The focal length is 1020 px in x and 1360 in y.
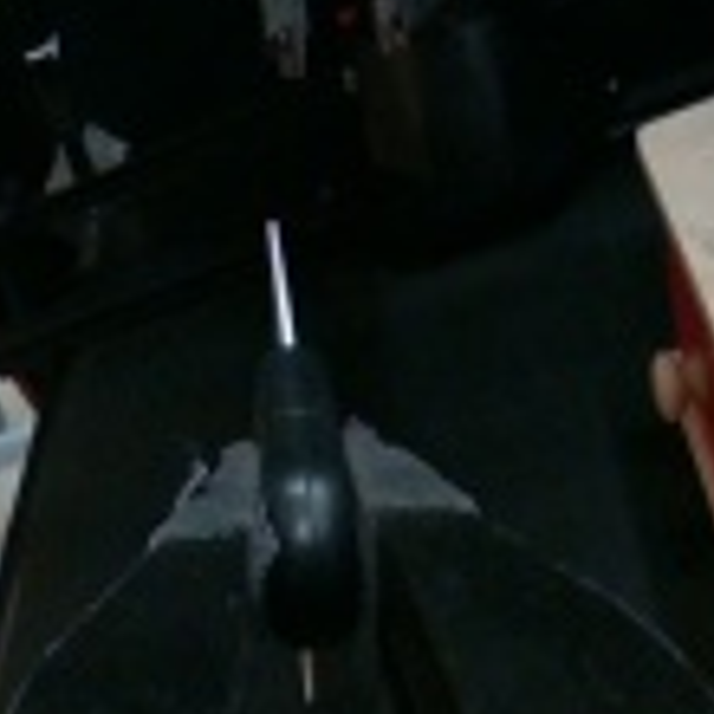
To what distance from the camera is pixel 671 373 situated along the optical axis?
45.1 centimetres

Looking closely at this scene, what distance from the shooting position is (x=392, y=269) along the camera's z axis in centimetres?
64.3

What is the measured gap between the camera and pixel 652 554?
1.456 ft

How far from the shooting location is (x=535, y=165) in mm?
629

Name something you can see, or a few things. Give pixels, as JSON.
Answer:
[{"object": "blade", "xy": [282, 282]}]

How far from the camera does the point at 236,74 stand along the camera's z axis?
731 millimetres
